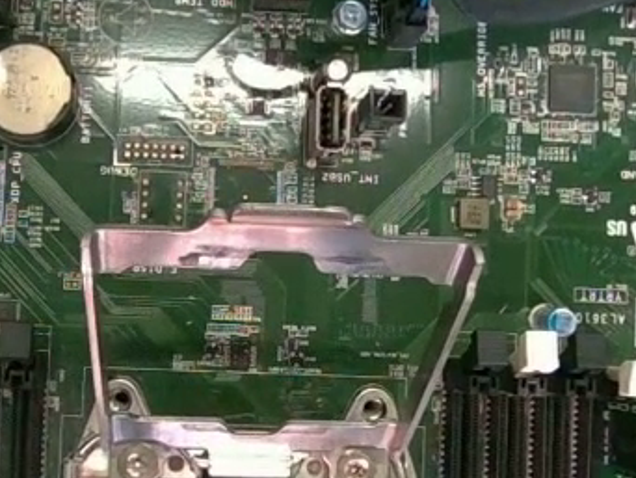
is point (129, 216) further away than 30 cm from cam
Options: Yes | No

No

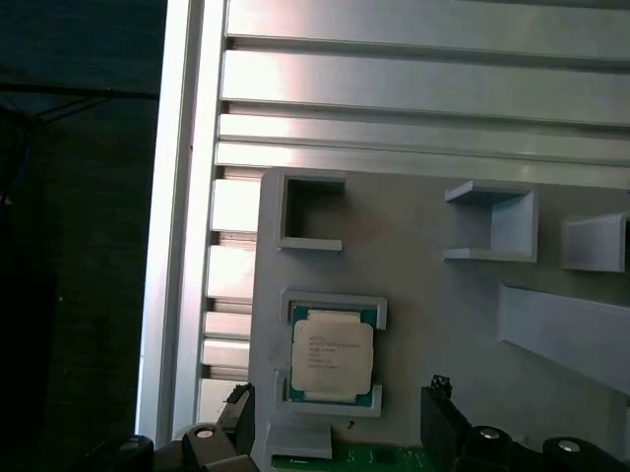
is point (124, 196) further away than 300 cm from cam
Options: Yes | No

No

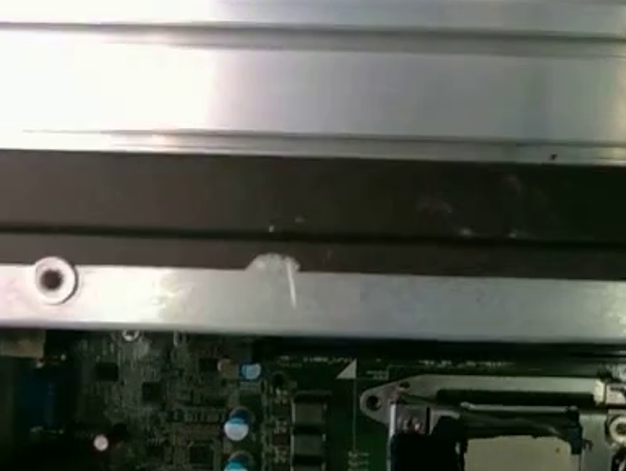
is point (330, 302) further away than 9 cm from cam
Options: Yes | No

No

